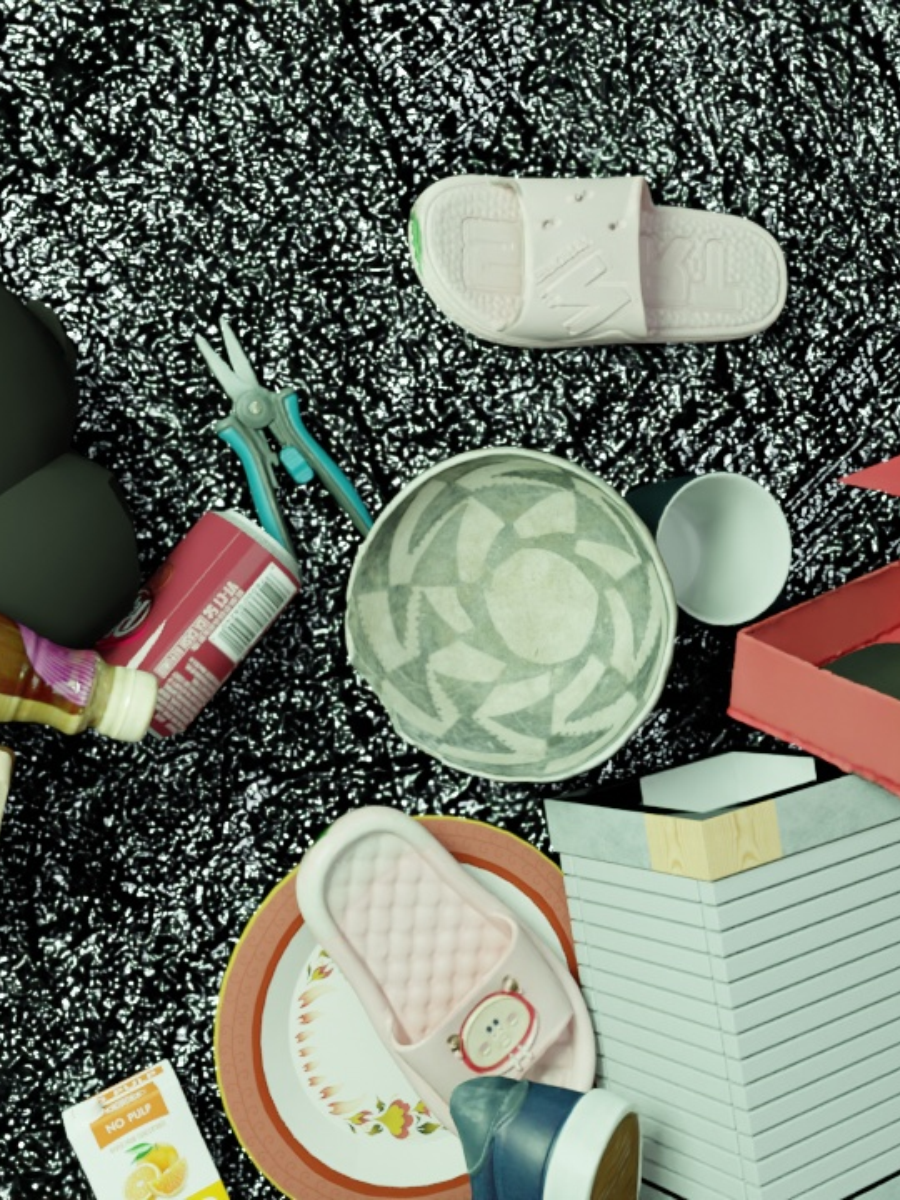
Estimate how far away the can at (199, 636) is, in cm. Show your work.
Opposite edges: (290, 554), (148, 729)
Real span parallel to the image plane ≈ 11.7 cm
Apparent span = √((290 - 148)² + (729 - 554)²) = 225 px
Focal length ≈ 1530 px
Depth = focal length · real span / apparent span = 1530 · 11.7 / 225 = 79.6 cm
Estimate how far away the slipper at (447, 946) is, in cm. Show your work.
Opposite edges: (380, 806), (563, 1088)
Real span parallel to the image plane ≈ 18.1 cm
Apparent span = √((563 - 380)² + (1088 - 806)²) = 336 px
Depth = focal length · real span / apparent span = 1530 · 18.1 / 336 = 82.4 cm
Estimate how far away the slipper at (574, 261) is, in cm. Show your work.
Opposite edges: (412, 261), (786, 261)
Real span parallel to the image plane ≈ 21.4 cm
Apparent span = 786 - 412 = 374 px
Depth = focal length · real span / apparent span = 1530 · 21.4 / 374 = 87.5 cm
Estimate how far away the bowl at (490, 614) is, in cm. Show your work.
Opposite edges: (510, 448), (510, 783)
Real span parallel to the image plane ≈ 18.3 cm
Apparent span = 783 - 448 = 335 px
Depth = focal length · real span / apparent span = 1530 · 18.3 / 335 = 83.6 cm
